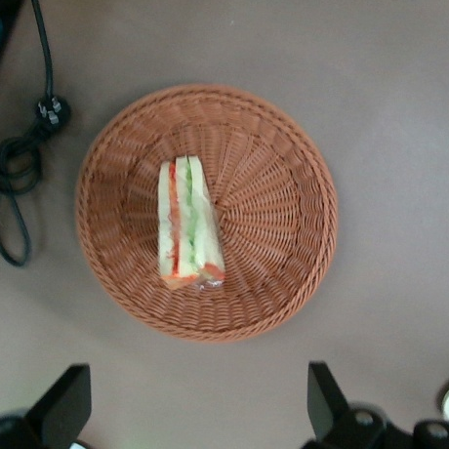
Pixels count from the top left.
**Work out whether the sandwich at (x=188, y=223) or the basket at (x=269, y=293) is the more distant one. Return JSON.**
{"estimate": "basket"}

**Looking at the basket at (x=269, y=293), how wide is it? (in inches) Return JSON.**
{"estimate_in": 11.6}

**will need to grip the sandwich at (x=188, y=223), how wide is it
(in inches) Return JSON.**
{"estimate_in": 2.5}

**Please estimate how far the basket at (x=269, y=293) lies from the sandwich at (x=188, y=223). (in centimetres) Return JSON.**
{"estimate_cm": 14.1}

